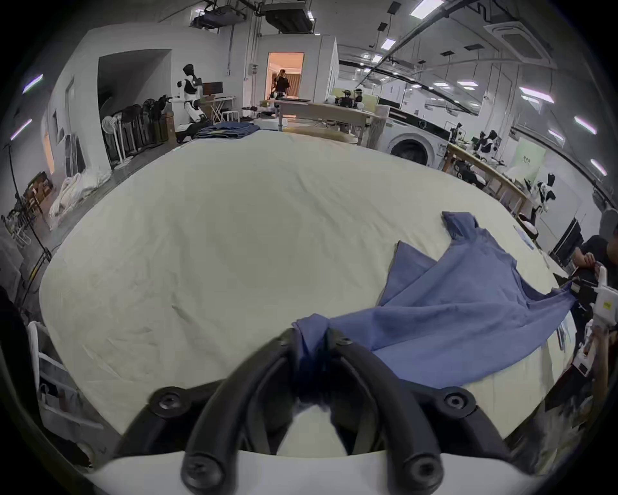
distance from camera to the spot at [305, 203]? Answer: approximately 34.4 centimeters
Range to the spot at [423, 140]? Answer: approximately 111.2 centimeters
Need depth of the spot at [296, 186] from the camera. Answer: approximately 39.0 centimeters
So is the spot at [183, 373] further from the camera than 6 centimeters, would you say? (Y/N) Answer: Y
